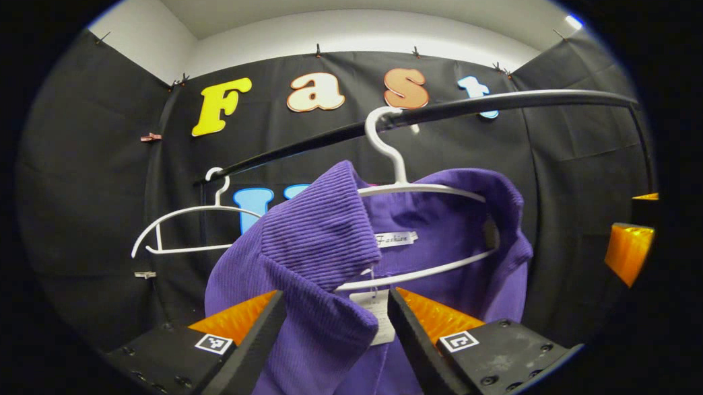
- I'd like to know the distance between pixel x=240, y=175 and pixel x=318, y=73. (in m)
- roughly 0.619 m
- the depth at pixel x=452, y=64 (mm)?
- The camera is 870 mm from pixel x=452, y=64.
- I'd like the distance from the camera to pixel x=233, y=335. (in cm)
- 7.4 cm, roughly.
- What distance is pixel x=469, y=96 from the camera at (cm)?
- 82.9 cm, roughly.
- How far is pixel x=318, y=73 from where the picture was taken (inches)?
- It's roughly 32.2 in from the lens.
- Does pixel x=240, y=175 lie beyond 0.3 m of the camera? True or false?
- true
